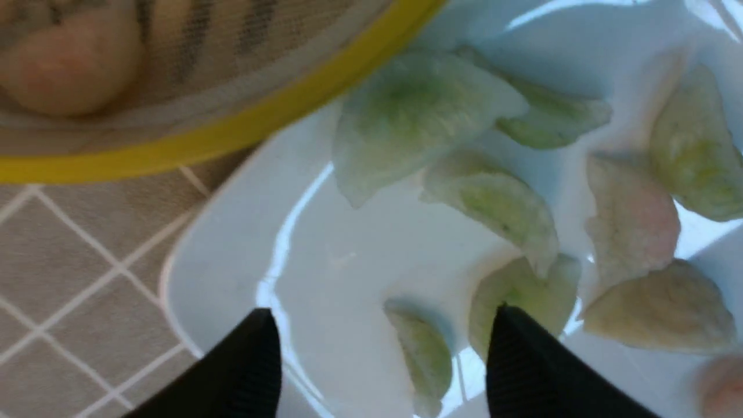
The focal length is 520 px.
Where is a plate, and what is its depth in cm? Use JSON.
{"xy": [280, 250], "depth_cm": 19.0}
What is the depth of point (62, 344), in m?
0.21
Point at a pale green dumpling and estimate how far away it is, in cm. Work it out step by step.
Position in the image: (426, 105)
Endpoints: (332, 158), (485, 71)
Apparent size = √((485 - 332)² + (158 - 71)²) = 176 px
Physical size ≈ 5.6 cm
Depth = focal length × physical size / apparent size = 520 × 5.6 / 176 = 16.5 cm
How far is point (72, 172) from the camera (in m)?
0.10
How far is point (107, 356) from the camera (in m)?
0.21
